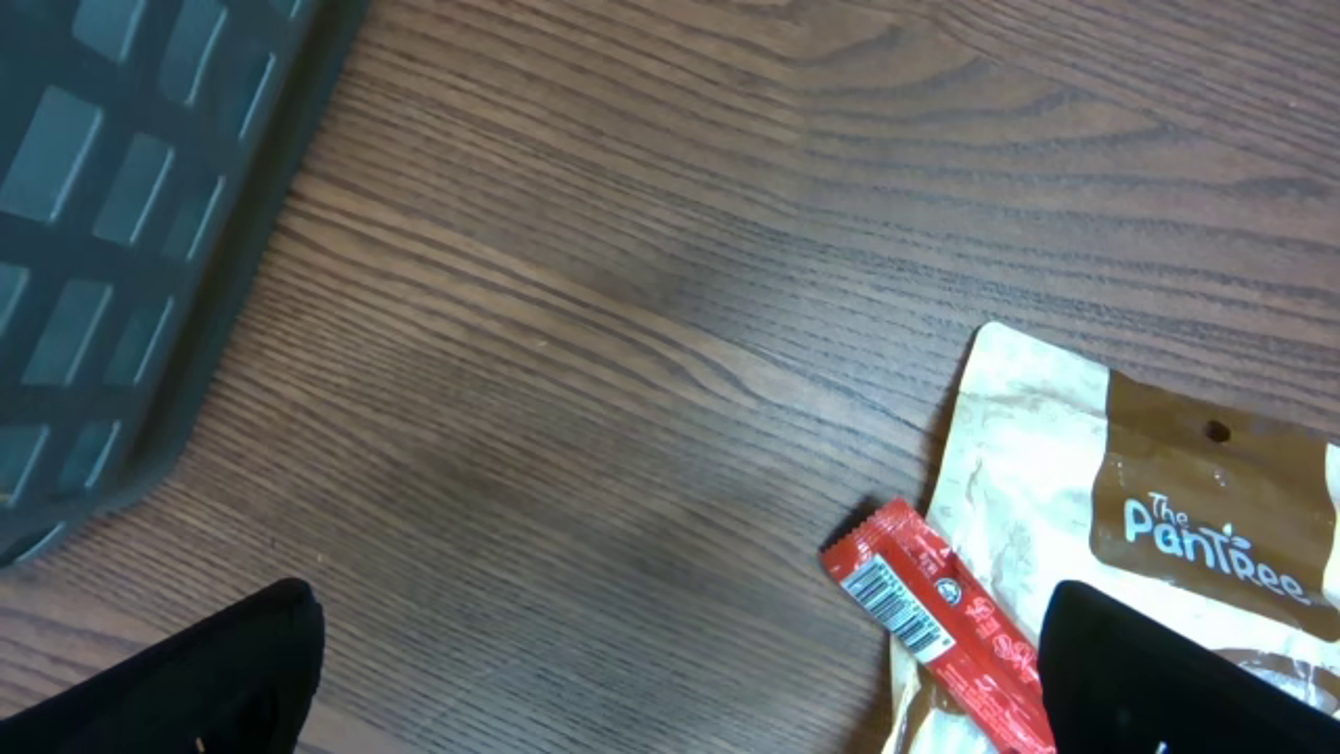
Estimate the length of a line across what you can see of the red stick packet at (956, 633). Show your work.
Real size ≈ 2.7 cm
Opposite edges: (925, 664), (991, 600)
Apparent size = √((991 - 925)² + (664 - 600)²) = 92 px
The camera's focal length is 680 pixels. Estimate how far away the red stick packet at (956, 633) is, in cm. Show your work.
Depth = focal length · real size / apparent size = 680 · 2.7 / 92 = 20.0 cm
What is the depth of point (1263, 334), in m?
0.22
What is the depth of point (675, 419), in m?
0.22
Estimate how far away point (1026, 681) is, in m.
0.09
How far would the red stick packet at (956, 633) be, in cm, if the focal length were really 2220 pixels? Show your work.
Depth = focal length · real size / apparent size = 2220 · 2.7 / 92 = 65.2 cm
